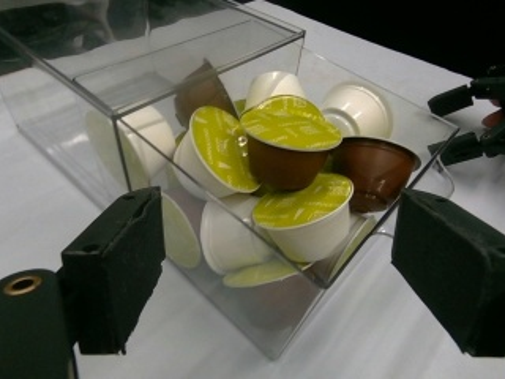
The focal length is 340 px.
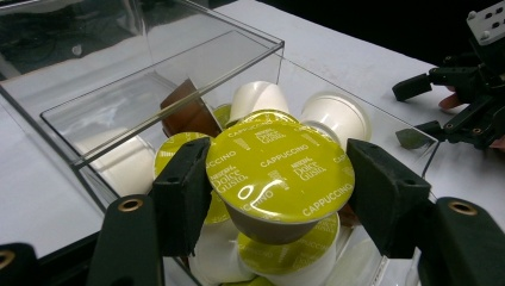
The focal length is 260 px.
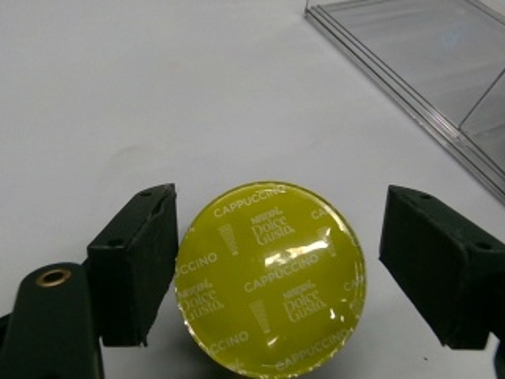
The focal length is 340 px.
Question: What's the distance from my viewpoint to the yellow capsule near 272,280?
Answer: About 9.3 centimetres.

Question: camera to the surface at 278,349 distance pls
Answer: The depth is 10.7 centimetres.

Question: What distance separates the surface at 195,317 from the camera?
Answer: The surface at 195,317 sits about 9.5 centimetres away.

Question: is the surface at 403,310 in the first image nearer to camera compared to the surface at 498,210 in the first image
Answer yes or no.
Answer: Yes

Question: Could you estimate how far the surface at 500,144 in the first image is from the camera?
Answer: Roughly 32.9 centimetres.

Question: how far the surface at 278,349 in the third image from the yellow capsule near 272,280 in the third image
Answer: 3.0 centimetres or so.

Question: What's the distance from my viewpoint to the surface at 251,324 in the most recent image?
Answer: Close to 11.0 centimetres.

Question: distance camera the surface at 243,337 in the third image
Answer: Maybe 10.9 centimetres.

